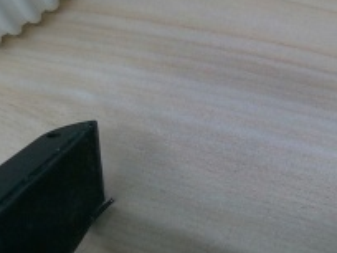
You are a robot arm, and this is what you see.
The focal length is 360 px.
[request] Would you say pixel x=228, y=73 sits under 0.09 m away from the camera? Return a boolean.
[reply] false
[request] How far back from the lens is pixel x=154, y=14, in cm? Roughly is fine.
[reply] 18
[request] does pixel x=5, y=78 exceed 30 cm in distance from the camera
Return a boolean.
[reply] false
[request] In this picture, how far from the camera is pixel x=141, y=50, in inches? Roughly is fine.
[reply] 7
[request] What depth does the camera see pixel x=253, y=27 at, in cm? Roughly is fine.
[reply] 16
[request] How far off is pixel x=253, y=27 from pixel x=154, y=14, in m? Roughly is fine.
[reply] 0.05
